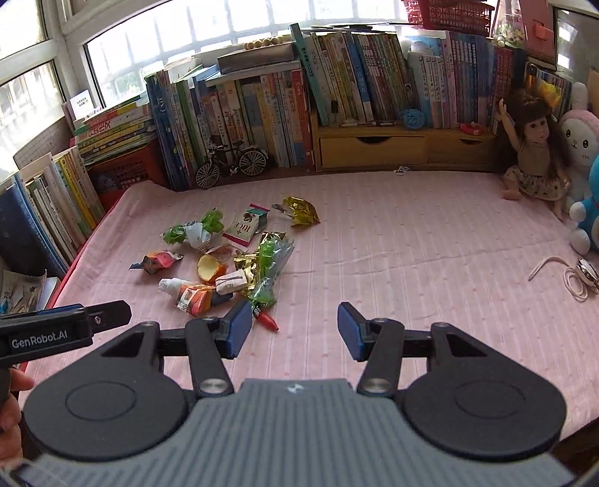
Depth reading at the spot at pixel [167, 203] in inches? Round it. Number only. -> 24
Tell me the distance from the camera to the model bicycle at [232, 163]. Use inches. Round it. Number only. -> 25
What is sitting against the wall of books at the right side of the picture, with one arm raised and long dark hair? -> A doll
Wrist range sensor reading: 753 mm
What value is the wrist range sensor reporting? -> The wrist range sensor reports 753 mm.
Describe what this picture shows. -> A robot gripper with blue-tipped fingers faces a pink-covered surface holding a small pile of assorted items, with rows of books, a model bicycle, a doll and plush toys around the edges near bright windows.
